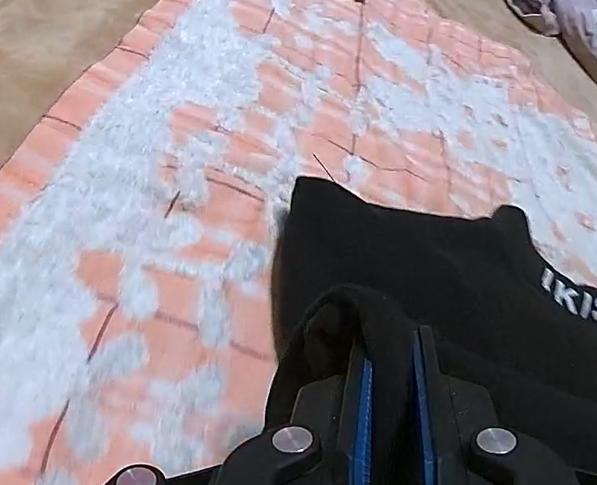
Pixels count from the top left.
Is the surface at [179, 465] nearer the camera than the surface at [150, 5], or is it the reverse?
surface at [179, 465]
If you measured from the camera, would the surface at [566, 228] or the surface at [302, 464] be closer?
surface at [302, 464]
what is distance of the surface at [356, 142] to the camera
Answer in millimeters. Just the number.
313
